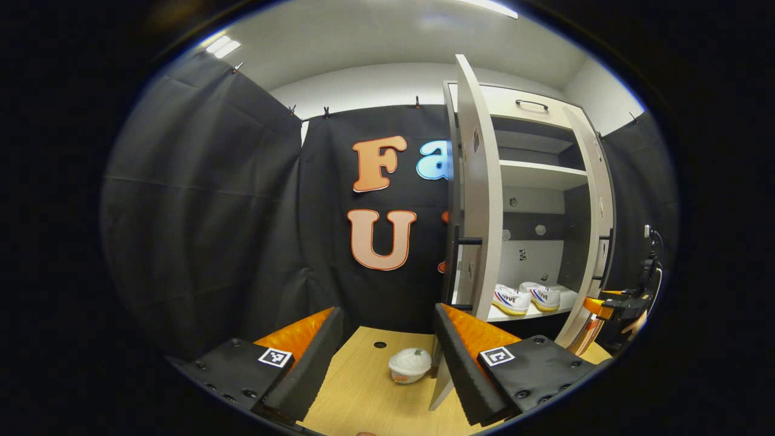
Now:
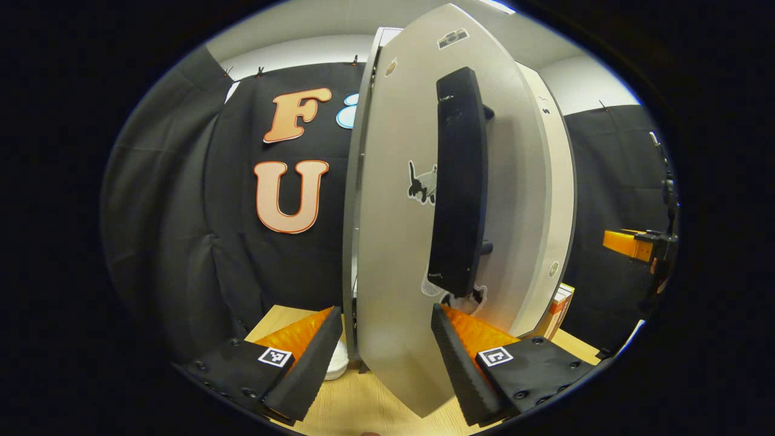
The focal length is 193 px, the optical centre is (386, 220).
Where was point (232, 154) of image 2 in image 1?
[322, 199]
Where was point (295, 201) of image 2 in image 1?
[388, 245]
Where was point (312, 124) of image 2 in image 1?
[396, 175]
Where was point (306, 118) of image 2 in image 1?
[389, 169]
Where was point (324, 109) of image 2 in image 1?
[403, 159]
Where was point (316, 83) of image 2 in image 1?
[389, 130]
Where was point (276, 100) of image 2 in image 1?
[356, 148]
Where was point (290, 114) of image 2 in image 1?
[373, 163]
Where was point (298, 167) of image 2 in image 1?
[389, 216]
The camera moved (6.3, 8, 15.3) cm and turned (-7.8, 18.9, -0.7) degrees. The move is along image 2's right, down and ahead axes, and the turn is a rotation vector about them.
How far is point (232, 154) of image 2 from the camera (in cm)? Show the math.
In image 1: (322, 199)
Lens distortion: too large to triangulate
Depth by eye: about 55.6 cm
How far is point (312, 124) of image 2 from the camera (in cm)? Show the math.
In image 1: (396, 175)
Lens distortion: too large to triangulate
Depth by eye: about 62.0 cm
